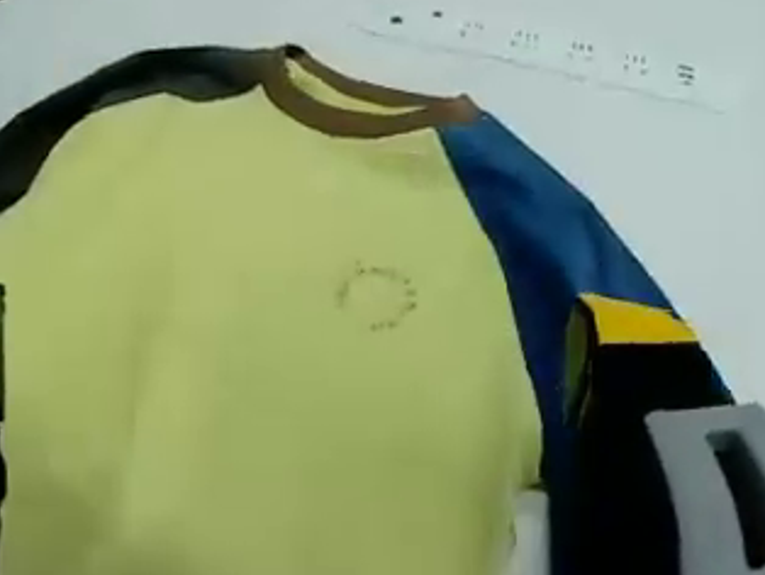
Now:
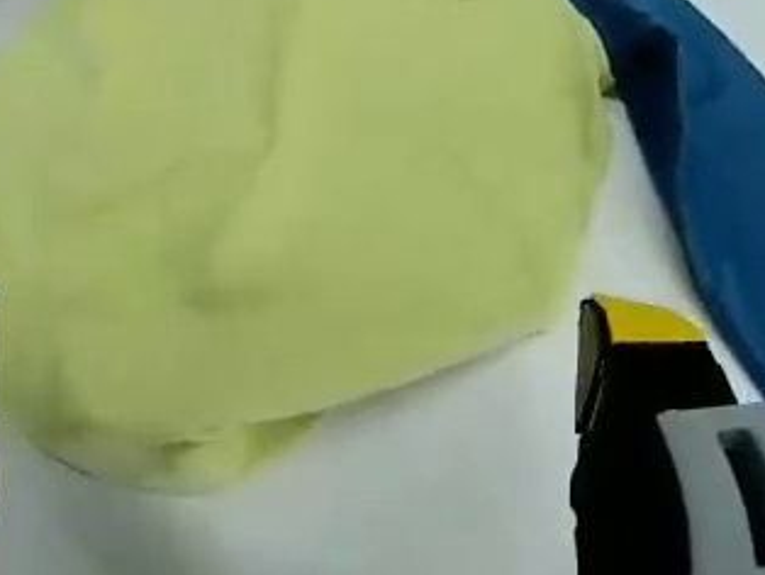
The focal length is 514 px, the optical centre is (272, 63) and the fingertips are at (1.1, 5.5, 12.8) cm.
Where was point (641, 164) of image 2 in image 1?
out of view
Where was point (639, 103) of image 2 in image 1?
[562, 515]
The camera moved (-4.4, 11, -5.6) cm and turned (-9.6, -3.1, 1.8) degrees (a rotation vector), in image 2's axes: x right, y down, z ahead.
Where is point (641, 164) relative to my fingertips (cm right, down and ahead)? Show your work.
In image 1: out of view, so can't triangulate
Depth by eye ≈ 16.4 cm
Right of the camera ≈ 14.7 cm
Down from the camera ≈ 4.0 cm
From the fingertips = (right, down, depth) - fingertips = (14.7, 4.0, 16.4) - (1.1, 5.5, 12.8) = (13.6, -1.5, 3.6) cm
Is that point where the fingertips would close? no
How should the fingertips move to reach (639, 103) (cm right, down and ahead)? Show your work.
In image 1: (562, 515)
Lens distortion: too large to triangulate
Depth by eye ≈ 17.4 cm
Right of the camera ≈ 15.3 cm
Down from the camera ≈ 1.7 cm
From the fingertips = (right, down, depth) - fingertips = (15.3, 1.7, 17.4) - (1.1, 5.5, 12.8) = (14.2, -3.8, 4.6) cm
Is that point where the fingertips would close? no
